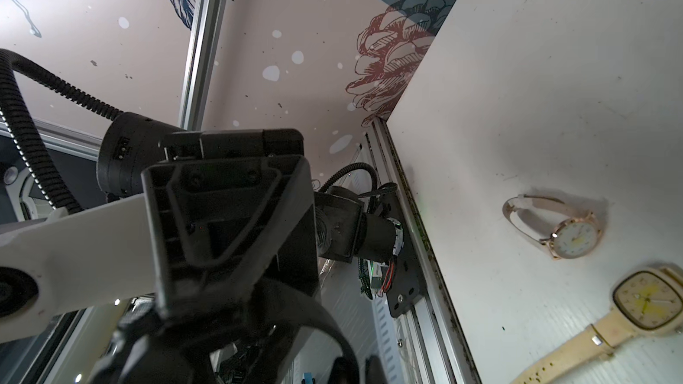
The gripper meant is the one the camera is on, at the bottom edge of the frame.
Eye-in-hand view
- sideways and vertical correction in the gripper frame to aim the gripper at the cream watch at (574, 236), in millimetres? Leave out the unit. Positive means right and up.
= 155, -25
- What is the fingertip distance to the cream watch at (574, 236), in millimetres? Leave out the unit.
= 196
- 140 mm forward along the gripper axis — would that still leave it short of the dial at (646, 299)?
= no
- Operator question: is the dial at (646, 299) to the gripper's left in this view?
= no
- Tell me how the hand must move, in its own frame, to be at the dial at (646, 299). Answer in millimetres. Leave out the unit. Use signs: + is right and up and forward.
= 173, -37, 71
